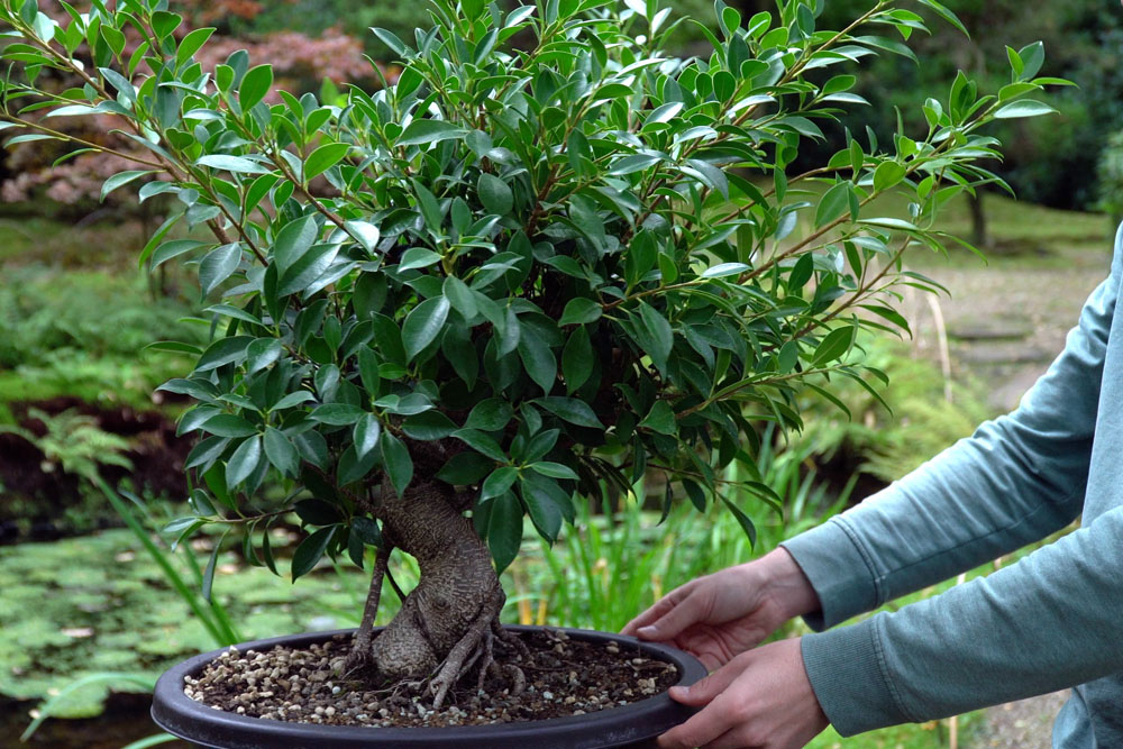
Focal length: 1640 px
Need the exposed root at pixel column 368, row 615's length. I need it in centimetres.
approx. 11.1 centimetres
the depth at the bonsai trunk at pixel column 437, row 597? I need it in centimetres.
approx. 137.4 centimetres
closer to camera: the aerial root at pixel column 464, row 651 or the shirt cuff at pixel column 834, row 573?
the aerial root
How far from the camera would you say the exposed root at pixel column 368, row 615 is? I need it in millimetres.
approx. 1370 millimetres
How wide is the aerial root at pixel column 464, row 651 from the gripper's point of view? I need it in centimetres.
approx. 2.2 centimetres
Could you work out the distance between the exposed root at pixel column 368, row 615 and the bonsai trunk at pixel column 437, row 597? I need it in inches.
approx. 2.3 inches
